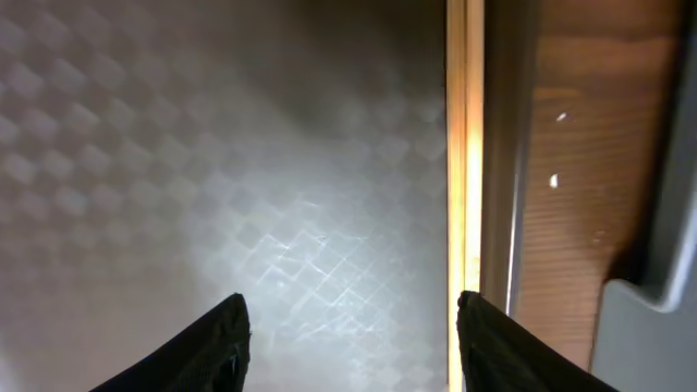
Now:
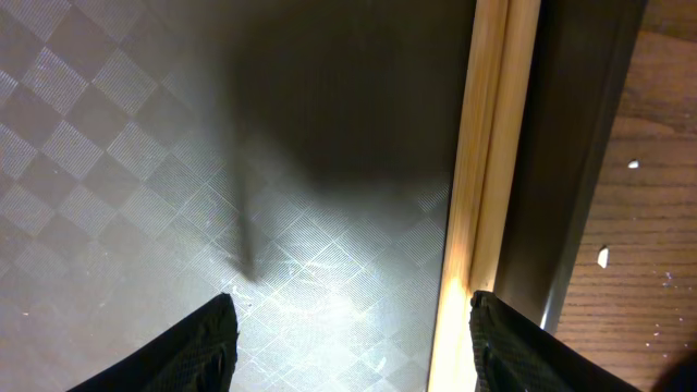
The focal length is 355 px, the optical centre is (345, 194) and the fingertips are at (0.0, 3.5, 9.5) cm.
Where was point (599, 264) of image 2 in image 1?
[551, 186]
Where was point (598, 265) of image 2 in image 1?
[551, 187]
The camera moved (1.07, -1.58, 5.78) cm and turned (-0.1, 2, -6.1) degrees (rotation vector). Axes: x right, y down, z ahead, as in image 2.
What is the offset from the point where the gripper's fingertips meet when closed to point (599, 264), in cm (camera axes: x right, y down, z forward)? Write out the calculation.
Match in image 1: (551, 186)
Lens distortion: small
Without the rotation = (551, 186) rotated by (0.1, -2, 6.1) degrees = (535, 206)
Disparity in x = 535 − 599 = -64 px
Pixels from centre = 535 − 345 = 190 px
Depth = (focal length × move right − pixels from centre × move ahead) / disparity = (355 × 1.07 − 190 × 5.78) / (-64) = (379.85 − 1098.2) / (-64) = -718.35 / (-64) = 11.2 cm
Right of the camera = (x − centre x) × depth / focal length = (599 − 345) × 11.2 / 355 = 8.0 cm
Down from the camera = (y − centre y) × depth / focal length = (264 − 194) × 11.2 / 355 = 2.2 cm
From the fingertips = (right, down, depth) − fingertips = (8.0, 2.2, 11.2) − (0.0, 3.5, 9.5) = (8.0, -1.3, 1.7) cm
Would the fingertips close on that exact spot? no
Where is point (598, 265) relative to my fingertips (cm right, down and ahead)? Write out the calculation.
Match in image 1: (551, 187)
Lens distortion: small
Without the rotation = (551, 187) rotated by (0.1, -2, 6.1) degrees = (534, 207)
Disparity in x = 534 − 598 = -64 px
Pixels from centre = 534 − 345 = 189 px
Depth = (focal length × move right − pixels from centre × move ahead) / disparity = (355 × 1.07 − 189 × 5.78) / (-64) = (379.85 − 1092.42) / (-64) = -712.57 / (-64) = 11.1 cm
Right of the camera = (x − centre x) × depth / focal length = (598 − 345) × 11.1 / 355 = 7.9 cm
Down from the camera = (y − centre y) × depth / focal length = (265 − 194) × 11.1 / 355 = 2.2 cm
From the fingertips = (right, down, depth) − fingertips = (7.9, 2.2, 11.1) − (0.0, 3.5, 9.5) = (7.9, -1.3, 1.6) cm
Would the fingertips close on that exact spot? no
